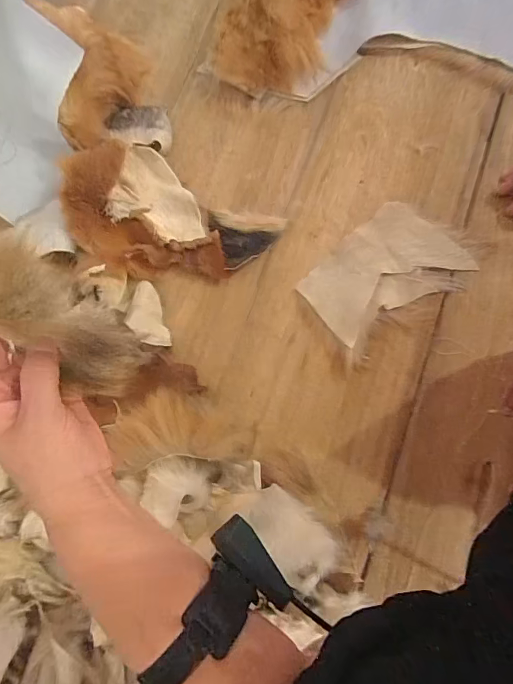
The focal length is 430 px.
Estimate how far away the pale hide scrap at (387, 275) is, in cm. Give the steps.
Endpoints: (327, 326), (446, 227)
Real span ≈ 18.6 cm
Span in pixels = sqrt((446 - 327)^2 + (326 - 227)^2) = 155 px
Distance from the camera = focal length * real span / span in pixels = 430 * 18.6 / 155 = 51.6 cm
